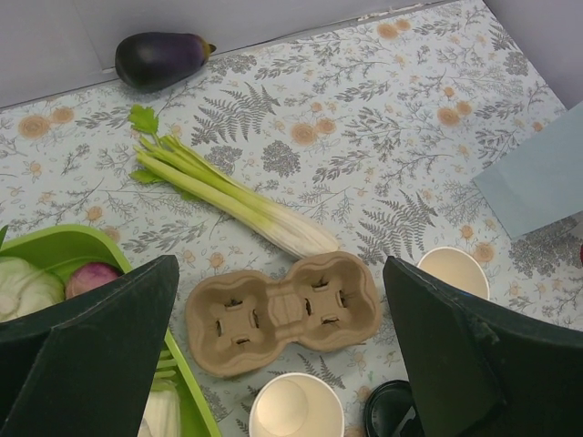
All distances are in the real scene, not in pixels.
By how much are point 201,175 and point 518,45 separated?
71.6cm

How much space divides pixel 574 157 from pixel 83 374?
1.746 feet

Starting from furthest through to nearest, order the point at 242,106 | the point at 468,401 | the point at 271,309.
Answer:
the point at 242,106 → the point at 271,309 → the point at 468,401

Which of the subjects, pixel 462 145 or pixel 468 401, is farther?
pixel 462 145

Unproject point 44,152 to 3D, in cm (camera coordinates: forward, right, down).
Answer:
(48.8, -33.1, -9.6)

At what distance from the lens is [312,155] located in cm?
54.7

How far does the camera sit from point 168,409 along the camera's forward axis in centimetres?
34.9

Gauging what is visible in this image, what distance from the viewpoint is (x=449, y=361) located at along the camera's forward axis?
0.091m

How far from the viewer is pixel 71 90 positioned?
1.746 ft

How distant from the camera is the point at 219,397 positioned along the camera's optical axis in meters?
0.417

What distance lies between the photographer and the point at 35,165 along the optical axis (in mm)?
480

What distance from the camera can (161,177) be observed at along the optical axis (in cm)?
47.4

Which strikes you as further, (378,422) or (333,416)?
(378,422)

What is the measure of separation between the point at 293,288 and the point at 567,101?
667 mm

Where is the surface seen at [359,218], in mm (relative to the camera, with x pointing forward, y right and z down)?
(522, 109, -5)

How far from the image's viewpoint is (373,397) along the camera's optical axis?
16.66 inches

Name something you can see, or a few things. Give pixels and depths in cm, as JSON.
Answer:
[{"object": "eggplant", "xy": [158, 59], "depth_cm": 49.6}, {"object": "reddish onion", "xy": [91, 278], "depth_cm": 37.7}, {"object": "cardboard cup carrier", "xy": [282, 314], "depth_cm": 38.9}, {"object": "green tray", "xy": [64, 244], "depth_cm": 39.2}, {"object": "celery stalk", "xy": [228, 195], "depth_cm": 47.5}]

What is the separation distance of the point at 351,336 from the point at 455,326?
31.8 centimetres
